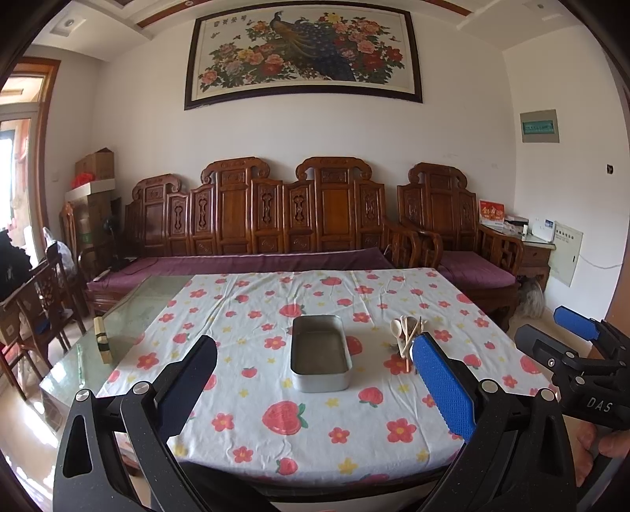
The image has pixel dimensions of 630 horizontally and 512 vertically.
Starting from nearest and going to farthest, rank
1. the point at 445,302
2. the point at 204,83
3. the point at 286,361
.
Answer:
the point at 286,361, the point at 445,302, the point at 204,83

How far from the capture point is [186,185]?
5.237 feet

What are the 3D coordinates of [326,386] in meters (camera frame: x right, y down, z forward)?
(0.023, 0.229, 0.430)

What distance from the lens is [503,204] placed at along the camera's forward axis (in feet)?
5.030

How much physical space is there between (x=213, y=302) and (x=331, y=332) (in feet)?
1.395

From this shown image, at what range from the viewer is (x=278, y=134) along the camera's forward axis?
1.501 meters

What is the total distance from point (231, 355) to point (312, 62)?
185.8 centimetres

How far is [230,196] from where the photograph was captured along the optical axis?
1579mm

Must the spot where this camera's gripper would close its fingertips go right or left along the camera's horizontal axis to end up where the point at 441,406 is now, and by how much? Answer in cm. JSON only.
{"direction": "right", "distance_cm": 5.2}

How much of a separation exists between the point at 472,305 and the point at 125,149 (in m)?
2.606

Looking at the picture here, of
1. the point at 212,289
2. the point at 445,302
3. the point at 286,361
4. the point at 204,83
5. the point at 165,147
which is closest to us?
the point at 286,361

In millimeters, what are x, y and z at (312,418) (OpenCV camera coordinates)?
(-3, 271, 379)

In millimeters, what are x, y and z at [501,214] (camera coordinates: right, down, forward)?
(1555, -448, 1540)

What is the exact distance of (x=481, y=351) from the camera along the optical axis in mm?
494

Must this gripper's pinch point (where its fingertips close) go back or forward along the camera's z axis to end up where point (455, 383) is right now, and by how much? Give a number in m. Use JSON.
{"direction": "back", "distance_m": 0.059}

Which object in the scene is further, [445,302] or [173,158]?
[173,158]

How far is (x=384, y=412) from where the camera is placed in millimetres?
381

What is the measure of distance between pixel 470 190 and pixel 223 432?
6.968ft

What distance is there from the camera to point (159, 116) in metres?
1.379

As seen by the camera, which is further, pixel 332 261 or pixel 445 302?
pixel 332 261

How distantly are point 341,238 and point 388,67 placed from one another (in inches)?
54.32

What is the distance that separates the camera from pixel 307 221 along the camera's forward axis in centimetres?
160.8

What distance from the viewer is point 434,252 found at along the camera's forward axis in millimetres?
1103

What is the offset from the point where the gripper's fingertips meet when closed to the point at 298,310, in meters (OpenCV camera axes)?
(-0.049, 0.094, 0.604)

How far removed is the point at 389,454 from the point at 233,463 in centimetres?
25.3

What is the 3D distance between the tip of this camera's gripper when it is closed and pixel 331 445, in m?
0.324

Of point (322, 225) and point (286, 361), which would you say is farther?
point (322, 225)
